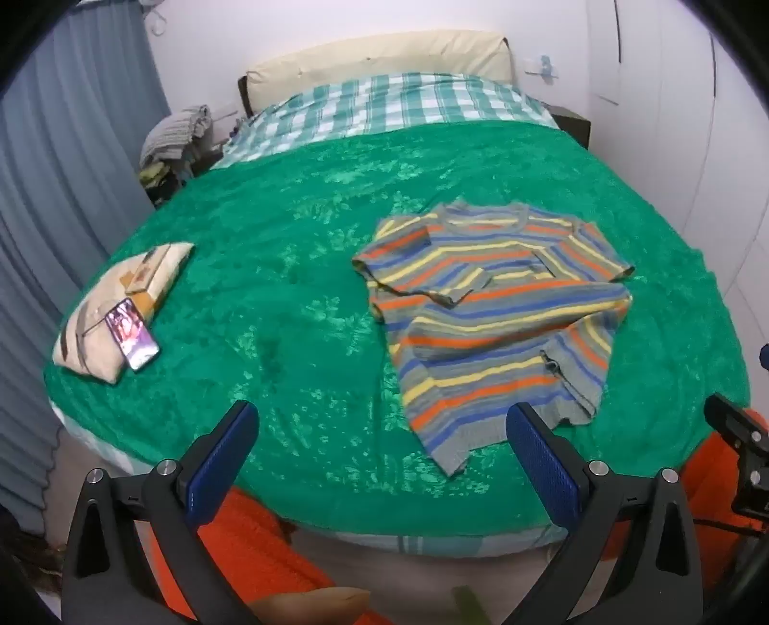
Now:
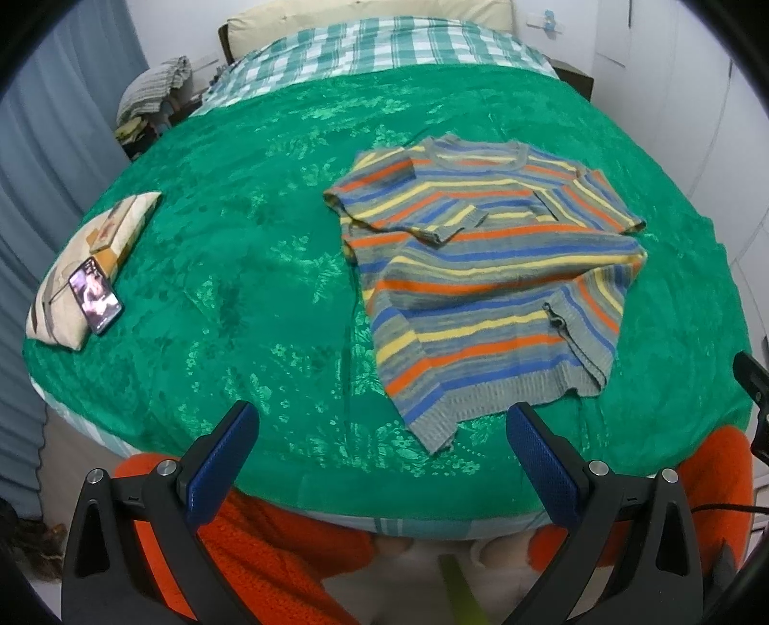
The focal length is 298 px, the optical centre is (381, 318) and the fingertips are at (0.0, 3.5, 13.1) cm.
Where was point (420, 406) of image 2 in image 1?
[438, 438]
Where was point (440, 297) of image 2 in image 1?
[454, 350]
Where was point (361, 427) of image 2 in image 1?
[389, 457]
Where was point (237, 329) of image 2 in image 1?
[279, 376]
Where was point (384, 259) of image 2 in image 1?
[407, 319]
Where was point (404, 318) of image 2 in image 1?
[425, 368]
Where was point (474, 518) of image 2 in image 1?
[485, 534]
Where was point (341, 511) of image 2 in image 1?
[368, 531]
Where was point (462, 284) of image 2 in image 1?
[471, 338]
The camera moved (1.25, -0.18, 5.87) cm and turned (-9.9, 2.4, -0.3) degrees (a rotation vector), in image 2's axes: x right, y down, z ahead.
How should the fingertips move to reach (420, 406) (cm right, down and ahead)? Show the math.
In image 1: (438, 438)
Lens distortion: too large to triangulate
Depth by eye ~ 22.9 cm
Right of the camera ~ 3.1 cm
Down from the camera ~ 7.0 cm
Offset = (right, down, depth) - fingertips = (3.1, 7.0, 22.9) - (0.0, 3.5, 13.1) = (3.1, 3.5, 9.8) cm
Between the fingers? no
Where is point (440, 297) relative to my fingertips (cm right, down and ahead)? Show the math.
In image 1: (454, 350)
Lens distortion: small
Corrected for the turn = (454, 350) rotated by (9.9, -2.4, 0.3) degrees = (441, 299)
Shift in y = 299 - 297 = 2 px, too small to triangulate
Depth by eye ~ 26.7 cm
Right of the camera = (x - centre x) * depth / focal length = (440 - 381) * 26.7 / 298 = 5.3 cm
Down from the camera = (y - centre y) * depth / focal length = (297 - 318) * 26.7 / 298 = -1.9 cm
Offset = (right, down, depth) - fingertips = (5.3, -1.9, 26.7) - (0.0, 3.5, 13.1) = (5.3, -5.4, 13.6) cm
Between the fingers? no
